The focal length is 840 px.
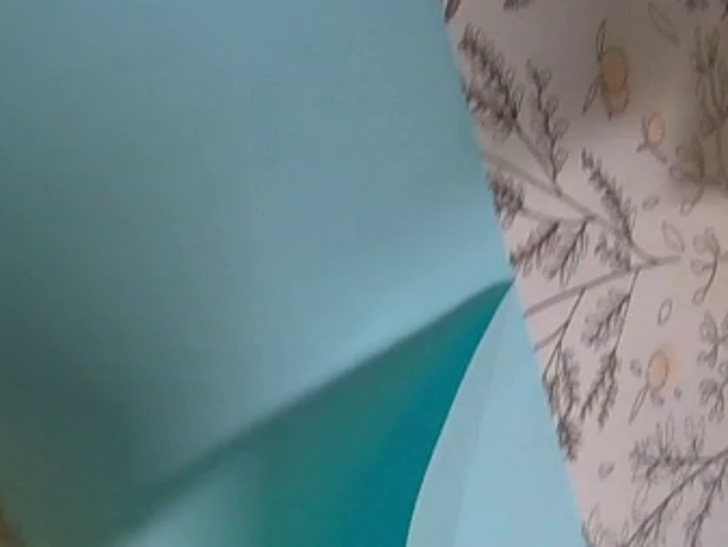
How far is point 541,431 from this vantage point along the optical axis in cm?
17.0

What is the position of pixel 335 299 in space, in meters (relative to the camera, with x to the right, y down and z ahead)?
(-0.005, 0.004, 0.132)

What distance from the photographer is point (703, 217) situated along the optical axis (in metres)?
0.206

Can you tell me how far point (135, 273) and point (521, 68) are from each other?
8.6 centimetres

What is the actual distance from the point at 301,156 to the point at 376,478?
0.055 m

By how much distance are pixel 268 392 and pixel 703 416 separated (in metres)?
0.135

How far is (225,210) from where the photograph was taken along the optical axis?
0.387 feet

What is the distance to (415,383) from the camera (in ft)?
0.477

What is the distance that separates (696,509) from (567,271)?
0.087 meters

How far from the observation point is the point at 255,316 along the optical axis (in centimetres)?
12.2

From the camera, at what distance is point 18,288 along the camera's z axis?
3.91 inches

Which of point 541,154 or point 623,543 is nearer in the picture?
point 541,154

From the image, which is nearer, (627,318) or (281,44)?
(281,44)

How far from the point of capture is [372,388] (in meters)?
0.139

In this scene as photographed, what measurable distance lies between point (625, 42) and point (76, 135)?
0.401 feet

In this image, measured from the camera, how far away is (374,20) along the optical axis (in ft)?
0.440

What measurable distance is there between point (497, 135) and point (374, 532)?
7.4cm

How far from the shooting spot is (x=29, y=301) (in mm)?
100

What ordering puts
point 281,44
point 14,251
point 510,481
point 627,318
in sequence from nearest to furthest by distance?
1. point 14,251
2. point 281,44
3. point 510,481
4. point 627,318

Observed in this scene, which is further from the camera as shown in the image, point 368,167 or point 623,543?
point 623,543

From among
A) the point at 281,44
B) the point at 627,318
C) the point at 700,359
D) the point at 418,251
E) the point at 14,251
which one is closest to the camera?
the point at 14,251

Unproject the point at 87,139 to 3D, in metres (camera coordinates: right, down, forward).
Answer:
(-0.035, -0.017, 0.104)

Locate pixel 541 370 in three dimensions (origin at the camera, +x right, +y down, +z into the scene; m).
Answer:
(0.035, 0.019, 0.168)
